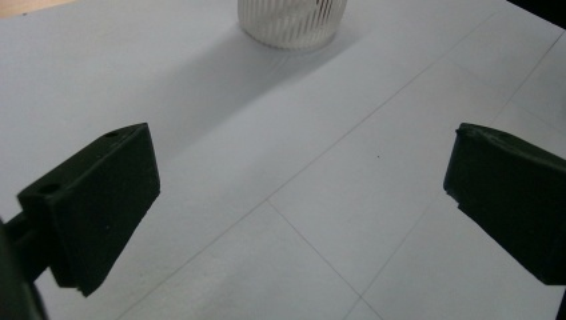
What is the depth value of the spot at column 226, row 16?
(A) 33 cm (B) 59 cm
A
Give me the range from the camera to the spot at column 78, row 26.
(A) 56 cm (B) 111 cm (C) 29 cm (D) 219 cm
C
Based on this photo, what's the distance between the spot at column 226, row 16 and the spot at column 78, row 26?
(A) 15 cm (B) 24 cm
A
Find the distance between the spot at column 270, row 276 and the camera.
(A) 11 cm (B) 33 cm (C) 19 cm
C
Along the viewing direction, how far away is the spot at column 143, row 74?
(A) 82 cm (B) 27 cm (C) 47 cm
B
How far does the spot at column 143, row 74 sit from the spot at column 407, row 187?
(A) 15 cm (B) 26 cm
B
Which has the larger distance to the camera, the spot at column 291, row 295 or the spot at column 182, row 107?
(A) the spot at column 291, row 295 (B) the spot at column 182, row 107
B
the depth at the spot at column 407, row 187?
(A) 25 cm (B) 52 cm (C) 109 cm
A
